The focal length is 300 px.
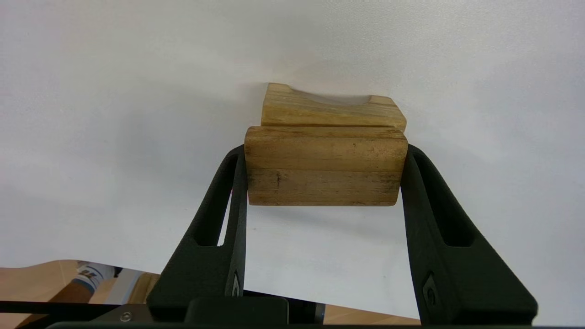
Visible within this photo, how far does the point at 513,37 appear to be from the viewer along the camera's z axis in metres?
0.15

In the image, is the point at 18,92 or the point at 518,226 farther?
the point at 518,226

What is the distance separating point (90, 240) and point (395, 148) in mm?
198

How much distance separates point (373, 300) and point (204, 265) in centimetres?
18.1

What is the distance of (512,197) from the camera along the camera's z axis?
0.19 metres

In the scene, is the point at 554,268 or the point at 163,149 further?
the point at 554,268

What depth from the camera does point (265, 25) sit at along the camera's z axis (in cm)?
14.1

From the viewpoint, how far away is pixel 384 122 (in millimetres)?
136

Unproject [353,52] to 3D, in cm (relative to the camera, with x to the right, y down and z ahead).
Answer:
(3.0, -5.8, 14.9)

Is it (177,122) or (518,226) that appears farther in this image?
(518,226)

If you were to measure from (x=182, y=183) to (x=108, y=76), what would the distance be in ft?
0.22

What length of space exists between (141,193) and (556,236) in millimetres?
283

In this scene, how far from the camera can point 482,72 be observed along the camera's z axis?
0.511 feet

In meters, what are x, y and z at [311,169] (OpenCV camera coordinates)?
(0.008, 0.001, 0.130)

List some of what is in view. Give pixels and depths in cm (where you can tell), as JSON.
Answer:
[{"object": "arched building block", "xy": [332, 110]}, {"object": "rectangular building block", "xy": [325, 166], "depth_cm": 12.9}]

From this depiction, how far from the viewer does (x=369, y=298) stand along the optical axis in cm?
22.3

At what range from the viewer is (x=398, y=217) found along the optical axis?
7.57 inches

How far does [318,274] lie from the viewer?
0.21 meters
